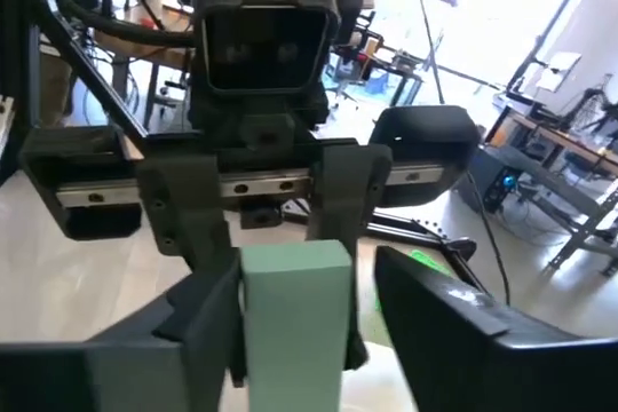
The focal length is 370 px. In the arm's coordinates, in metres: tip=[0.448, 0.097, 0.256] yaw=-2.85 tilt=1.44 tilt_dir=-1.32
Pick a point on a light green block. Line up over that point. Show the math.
Light green block: pixel (298, 275)
Going straight down, the gripper lands at: (317, 265)
Gap right in the picture ~ -0.009 m
Gap up in the picture ~ -0.015 m
Picture right, in the arm's axes = (cos(yaw), sin(yaw)) = (cos(-2.85), sin(-2.85)) = (-0.958, -0.287)
Picture up, in the arm's axes = (-sin(yaw), cos(yaw)) = (0.287, -0.958)
Move = gap right * picture right + gap up * picture up = -0.009 * (-0.958, -0.287) + (-0.015) * (0.287, -0.958) = (0.004, 0.017) m
Goal = tip + move = (0.448, 0.097) + (0.004, 0.017) = (0.452, 0.114) m
Length of the move = sqrt(0.004**2 + 0.017**2) = 0.017 m
Lined up before moving (within 0.02 m)? 0.017 < 0.02, so yes
